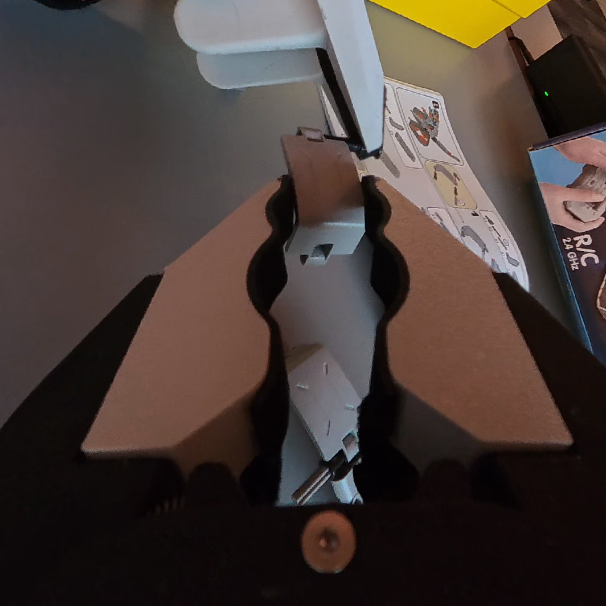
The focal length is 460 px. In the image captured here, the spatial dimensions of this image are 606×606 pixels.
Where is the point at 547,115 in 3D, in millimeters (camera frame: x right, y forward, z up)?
(260, 437, 199)

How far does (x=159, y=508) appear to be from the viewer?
6.8cm

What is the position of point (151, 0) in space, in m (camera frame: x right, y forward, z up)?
(-0.074, 0.207, 0.149)

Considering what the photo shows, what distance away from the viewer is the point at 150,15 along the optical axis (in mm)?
205

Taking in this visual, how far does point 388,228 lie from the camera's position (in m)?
0.106

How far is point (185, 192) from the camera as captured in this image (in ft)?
0.633

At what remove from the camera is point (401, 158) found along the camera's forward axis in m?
0.272

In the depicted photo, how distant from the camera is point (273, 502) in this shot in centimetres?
18.1

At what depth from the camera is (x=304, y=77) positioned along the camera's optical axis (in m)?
0.165

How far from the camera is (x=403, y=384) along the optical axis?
0.075m

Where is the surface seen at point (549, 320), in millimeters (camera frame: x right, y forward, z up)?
(45, 82, -2)

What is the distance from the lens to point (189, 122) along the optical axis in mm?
202
